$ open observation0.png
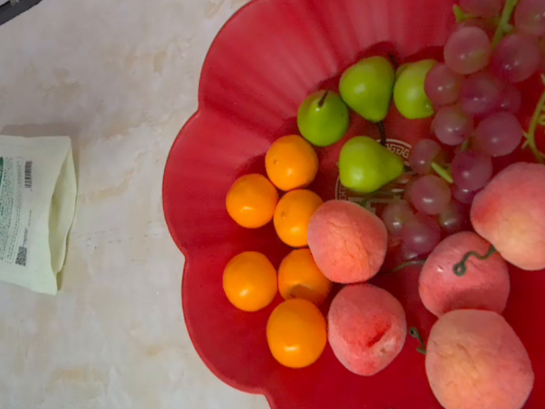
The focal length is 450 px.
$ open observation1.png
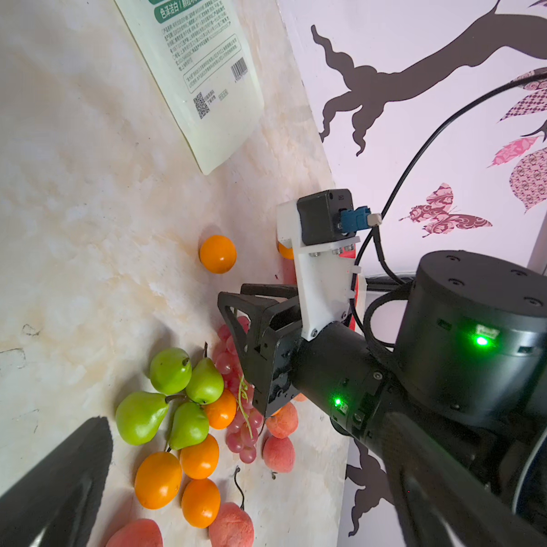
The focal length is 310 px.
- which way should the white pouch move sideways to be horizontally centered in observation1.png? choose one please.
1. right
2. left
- 1
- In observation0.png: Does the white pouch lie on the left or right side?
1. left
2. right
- 1
